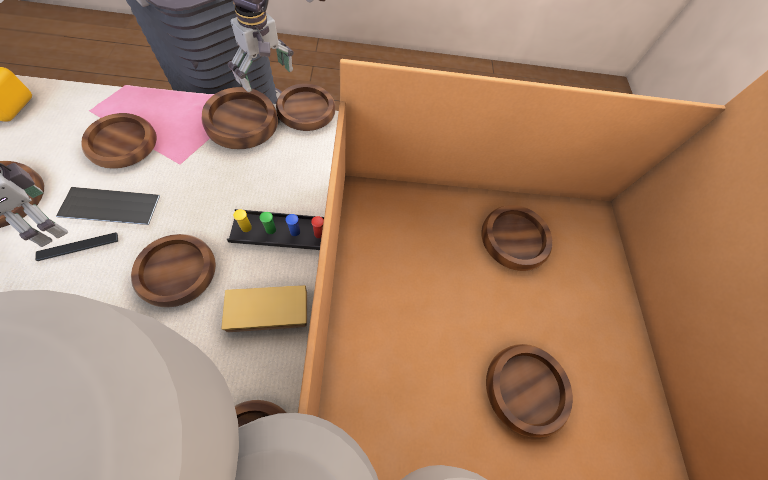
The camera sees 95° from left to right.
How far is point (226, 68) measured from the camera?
1204 millimetres

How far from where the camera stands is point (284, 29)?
236.3cm

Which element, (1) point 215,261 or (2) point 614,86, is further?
(2) point 614,86

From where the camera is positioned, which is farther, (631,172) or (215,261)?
(631,172)

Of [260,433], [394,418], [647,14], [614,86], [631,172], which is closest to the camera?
[260,433]

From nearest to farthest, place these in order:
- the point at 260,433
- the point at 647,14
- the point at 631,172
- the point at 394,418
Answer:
1. the point at 260,433
2. the point at 394,418
3. the point at 631,172
4. the point at 647,14

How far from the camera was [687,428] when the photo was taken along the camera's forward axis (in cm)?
77.1

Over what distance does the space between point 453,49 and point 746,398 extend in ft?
7.865

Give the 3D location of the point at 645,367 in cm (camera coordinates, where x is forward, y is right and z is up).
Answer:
(85.5, 62.8, -30.6)

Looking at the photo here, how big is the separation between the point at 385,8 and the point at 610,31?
144.6 cm

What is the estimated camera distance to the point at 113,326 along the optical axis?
0.743 ft

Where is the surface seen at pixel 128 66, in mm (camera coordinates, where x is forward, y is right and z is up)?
(2116, -1517, 1030)

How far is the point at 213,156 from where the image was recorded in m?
1.007

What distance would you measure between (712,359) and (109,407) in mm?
994

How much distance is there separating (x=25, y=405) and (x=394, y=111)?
2.424 feet

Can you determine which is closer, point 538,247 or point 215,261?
point 215,261

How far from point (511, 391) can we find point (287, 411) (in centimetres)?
48.6

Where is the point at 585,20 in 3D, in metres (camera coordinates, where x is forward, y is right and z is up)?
(2.226, 1.259, 1.371)

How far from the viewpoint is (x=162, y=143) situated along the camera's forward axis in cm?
100.8

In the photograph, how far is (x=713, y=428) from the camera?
717mm

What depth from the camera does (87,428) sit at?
0.189 meters

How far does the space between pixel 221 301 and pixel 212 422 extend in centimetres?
63.7

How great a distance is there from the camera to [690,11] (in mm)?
2089
